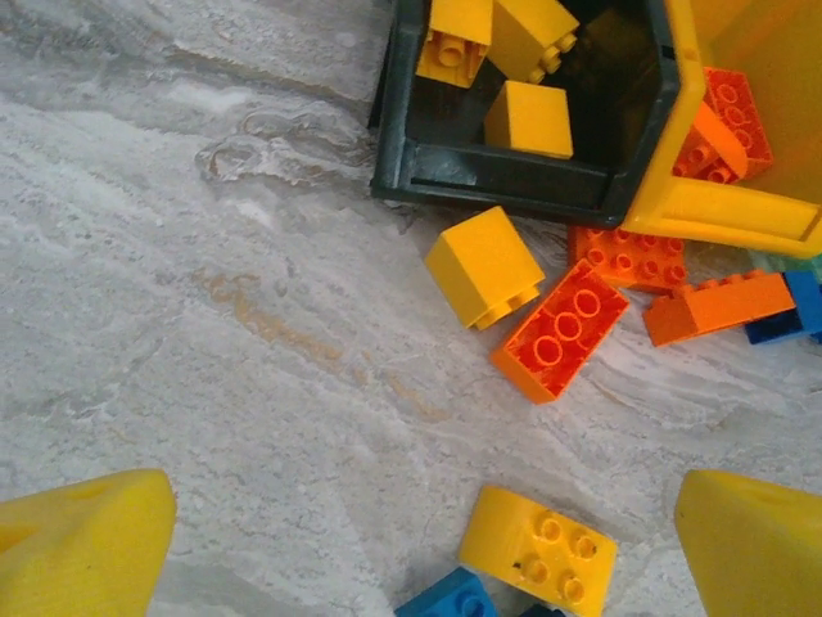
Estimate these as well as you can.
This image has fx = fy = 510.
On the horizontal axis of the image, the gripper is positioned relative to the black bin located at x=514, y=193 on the left.
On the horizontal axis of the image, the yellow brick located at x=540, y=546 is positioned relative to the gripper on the right.
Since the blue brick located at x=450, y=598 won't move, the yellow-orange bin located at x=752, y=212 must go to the left in the image to meet it.
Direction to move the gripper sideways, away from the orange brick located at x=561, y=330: left.
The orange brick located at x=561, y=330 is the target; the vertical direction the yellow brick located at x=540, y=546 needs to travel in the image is up.
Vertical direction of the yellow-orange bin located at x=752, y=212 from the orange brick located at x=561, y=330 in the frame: up
